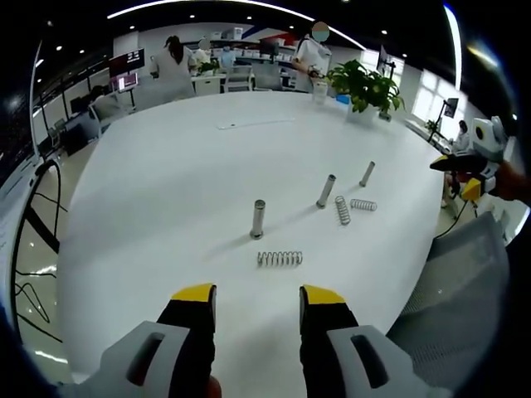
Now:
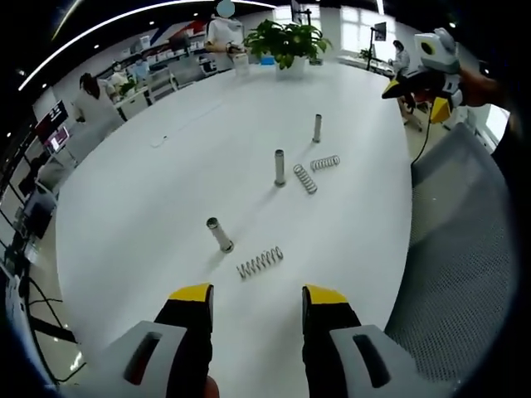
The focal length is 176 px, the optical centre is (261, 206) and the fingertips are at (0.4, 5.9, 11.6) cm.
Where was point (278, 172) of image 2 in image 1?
[323, 194]
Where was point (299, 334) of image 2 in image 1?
[298, 334]
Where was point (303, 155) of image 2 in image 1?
[347, 192]
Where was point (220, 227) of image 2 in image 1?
[263, 212]
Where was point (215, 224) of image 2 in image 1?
[262, 206]
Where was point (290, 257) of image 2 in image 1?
[307, 266]
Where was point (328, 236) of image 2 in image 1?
[345, 264]
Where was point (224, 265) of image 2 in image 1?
[247, 248]
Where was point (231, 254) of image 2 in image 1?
[256, 242]
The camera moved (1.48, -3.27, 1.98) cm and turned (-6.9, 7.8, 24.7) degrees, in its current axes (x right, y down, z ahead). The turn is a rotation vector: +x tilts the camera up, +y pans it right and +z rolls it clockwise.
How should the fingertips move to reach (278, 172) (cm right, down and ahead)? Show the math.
Same point in image 1: (323, 194)
Lens distortion: too large to triangulate
Depth ≈ 24.0 cm
Right of the camera = (x − centre x) × depth ÷ focal length = (278 − 261) × 24.0 ÷ 176 = 2.3 cm
Down from the camera = (y − centre y) × depth ÷ focal length = (172 − 206) × 24.0 ÷ 176 = -4.6 cm
Offset = (right, down, depth) − fingertips = (2.3, -4.6, 24.0) − (0.4, 5.9, 11.6) = (1.9, -10.5, 12.4) cm
Between the fingers? no
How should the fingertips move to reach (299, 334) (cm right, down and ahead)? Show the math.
Same point in image 1: (298, 334)
Lens distortion: too large to triangulate
Depth ≈ 14.1 cm
Right of the camera ≈ 3.9 cm
Down from the camera ≈ 13.0 cm
Offset = (right, down, depth) − fingertips = (3.9, 13.0, 14.1) − (0.4, 5.9, 11.6) = (3.5, 7.1, 2.5) cm
Between the fingers? no
